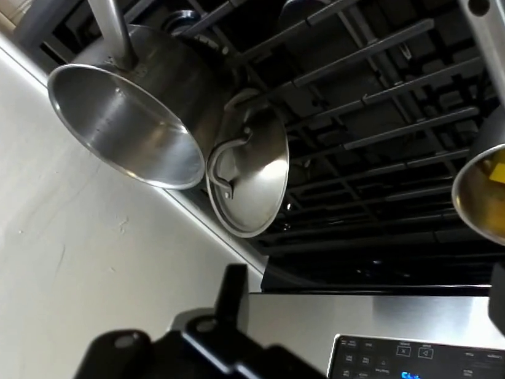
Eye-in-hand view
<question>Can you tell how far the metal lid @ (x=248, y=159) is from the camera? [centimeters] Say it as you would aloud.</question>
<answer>Fifty-six centimetres</answer>
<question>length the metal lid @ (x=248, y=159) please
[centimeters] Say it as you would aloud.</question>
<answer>Sixteen centimetres</answer>
